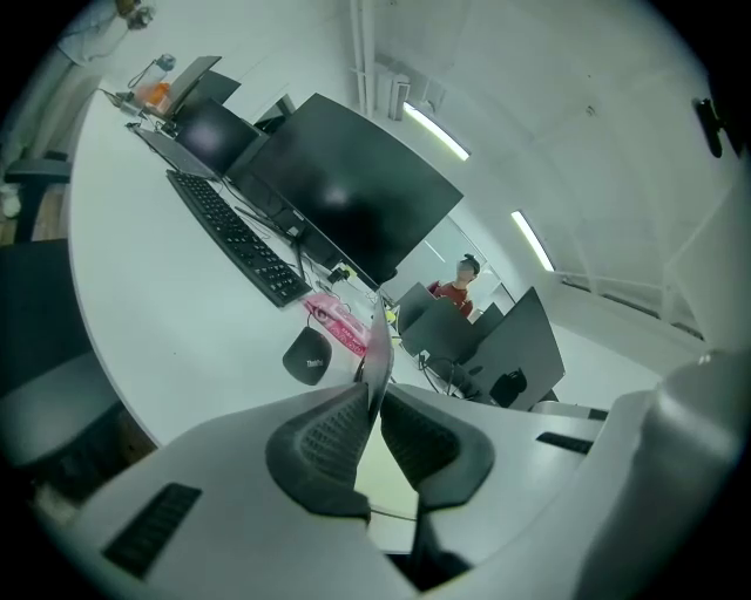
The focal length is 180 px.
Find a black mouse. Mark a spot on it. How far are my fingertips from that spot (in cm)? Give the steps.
Where the fingertips would meet: at (387, 377), depth ≈ 11.0 cm
Black mouse: at (309, 355), depth ≈ 20.3 cm
Forward = object depth - fingertip depth = 20.3 - 11.0 = 9.3 cm
Right of the fingertips ≈ -8.8 cm
Down from the fingertips ≈ 1.9 cm
Straight-line distance = √(forward² + right² + down²) = √(9.3² + (-8.8)² + 1.9²) = 12.9 cm
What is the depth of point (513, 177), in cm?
248.1
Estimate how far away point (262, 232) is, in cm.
46.2
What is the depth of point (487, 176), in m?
2.922
